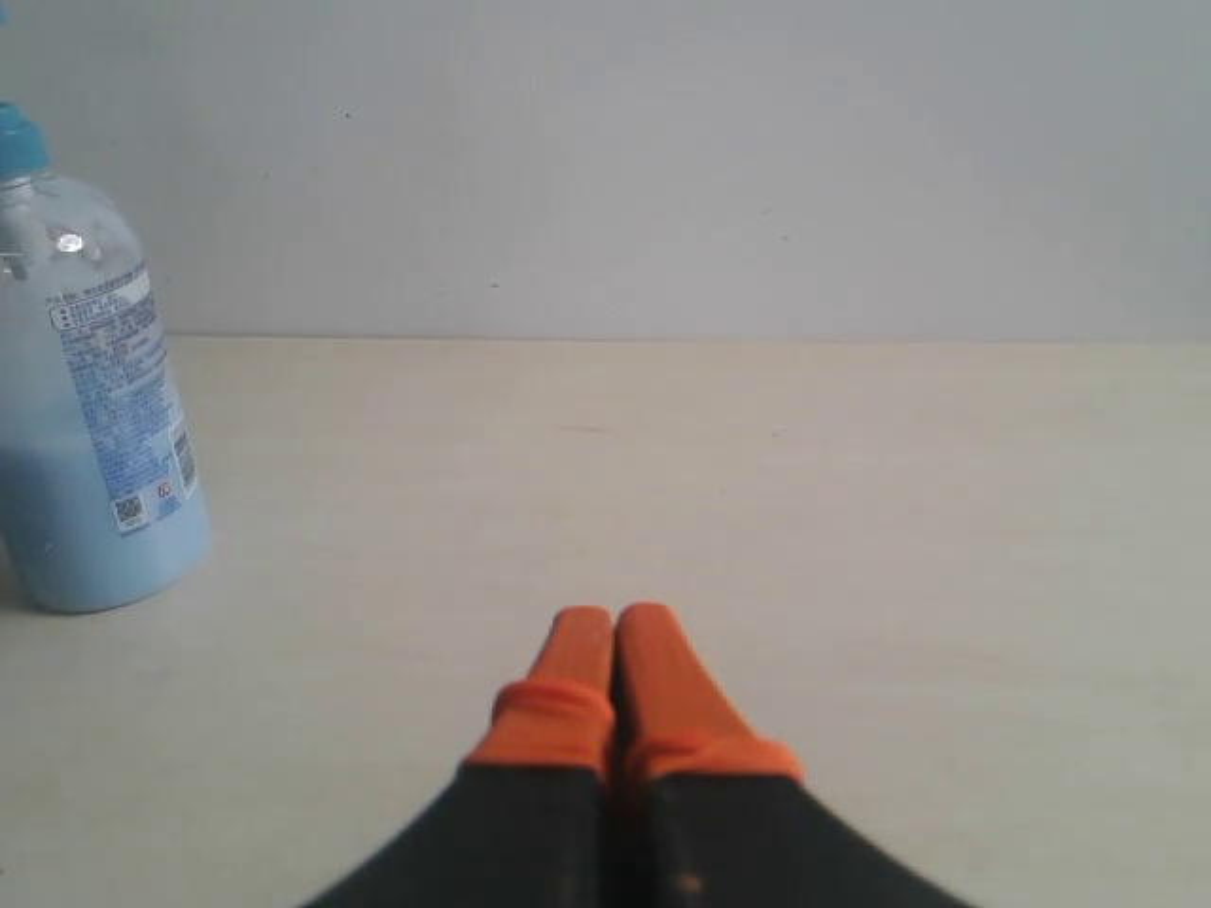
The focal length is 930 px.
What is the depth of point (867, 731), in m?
0.37
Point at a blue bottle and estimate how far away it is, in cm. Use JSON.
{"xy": [95, 419], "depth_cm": 39.6}
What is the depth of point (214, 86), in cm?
62.4
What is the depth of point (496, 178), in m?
0.64
